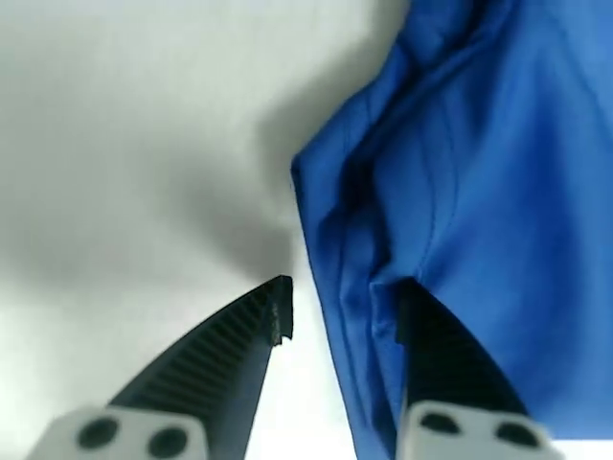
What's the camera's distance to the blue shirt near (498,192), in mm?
It's roughly 116mm from the lens.

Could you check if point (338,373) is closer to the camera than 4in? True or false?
False.

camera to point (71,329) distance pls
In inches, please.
I'd say 5.1in.

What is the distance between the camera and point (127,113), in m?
Somewhere near 0.108m.

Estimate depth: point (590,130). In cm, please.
It's roughly 10.7cm from the lens.

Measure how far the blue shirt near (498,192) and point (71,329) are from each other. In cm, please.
roughly 12.9cm

